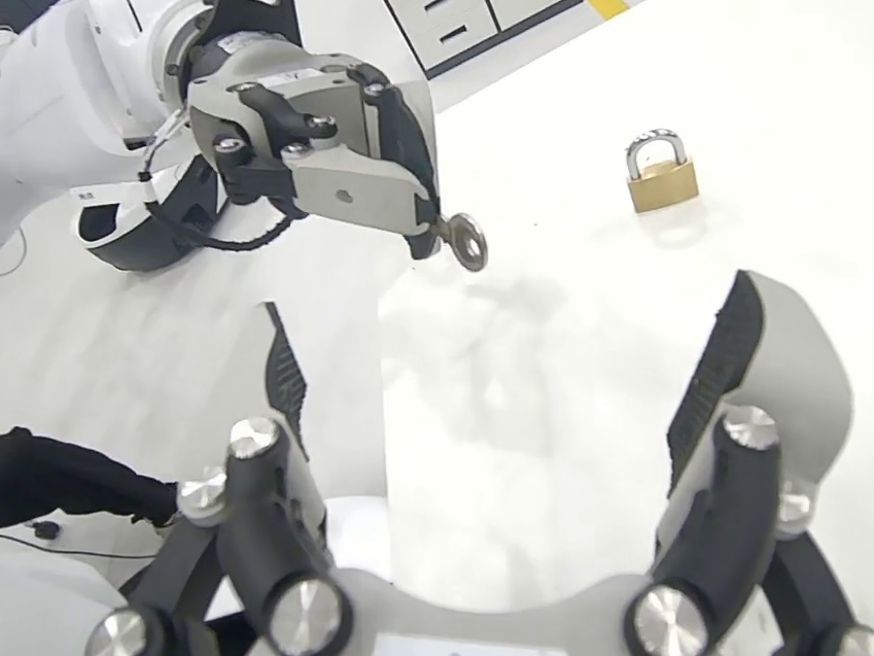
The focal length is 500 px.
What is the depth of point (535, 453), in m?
0.29
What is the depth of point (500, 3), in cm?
194.1
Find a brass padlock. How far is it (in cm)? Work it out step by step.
Location: (662, 184)
Edges: (629, 176), (689, 160)
Apparent size = sqrt((689 - 629)**2 + (176 - 160)**2) = 62 px
Physical size ~ 4.0 cm
Depth = focal length * physical size / apparent size = 500 * 4.0 / 62 = 32.3 cm
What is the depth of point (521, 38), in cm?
205.4
